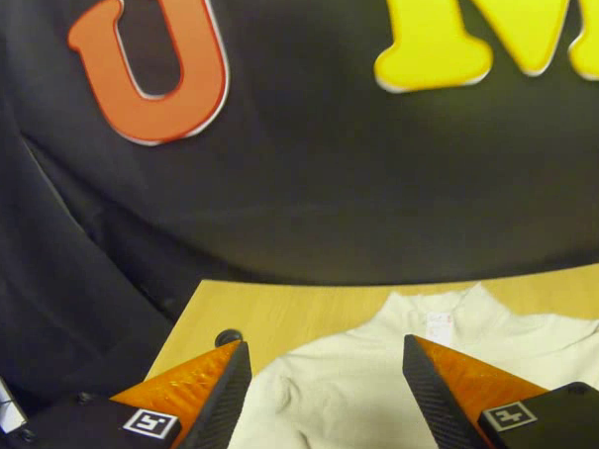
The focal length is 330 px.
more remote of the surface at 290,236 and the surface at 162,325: surface at 162,325
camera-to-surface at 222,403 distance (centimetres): 10.0
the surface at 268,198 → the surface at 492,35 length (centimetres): 38.6
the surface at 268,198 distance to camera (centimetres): 47.1
